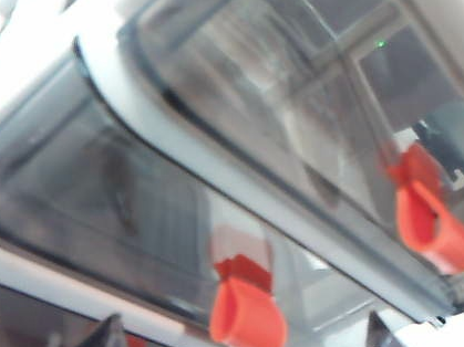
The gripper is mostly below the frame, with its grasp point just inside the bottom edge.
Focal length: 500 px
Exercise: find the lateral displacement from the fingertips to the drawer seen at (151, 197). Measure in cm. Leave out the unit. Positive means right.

-2.0

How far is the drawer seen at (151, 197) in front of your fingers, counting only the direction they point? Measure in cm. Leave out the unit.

1.9

